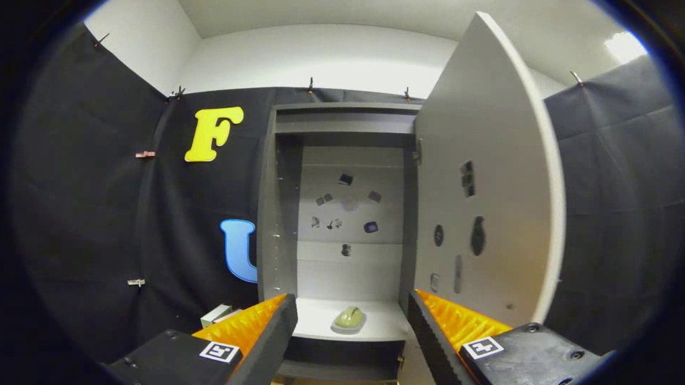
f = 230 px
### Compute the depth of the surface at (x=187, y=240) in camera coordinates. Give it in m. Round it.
0.87 meters.

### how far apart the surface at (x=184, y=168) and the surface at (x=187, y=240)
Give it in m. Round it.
0.39 meters.

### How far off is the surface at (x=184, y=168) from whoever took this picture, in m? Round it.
0.95 meters.

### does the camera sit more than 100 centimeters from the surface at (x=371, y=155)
Nope.

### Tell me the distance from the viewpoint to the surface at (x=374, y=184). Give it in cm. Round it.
77 centimeters.

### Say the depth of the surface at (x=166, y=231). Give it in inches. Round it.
35 inches.

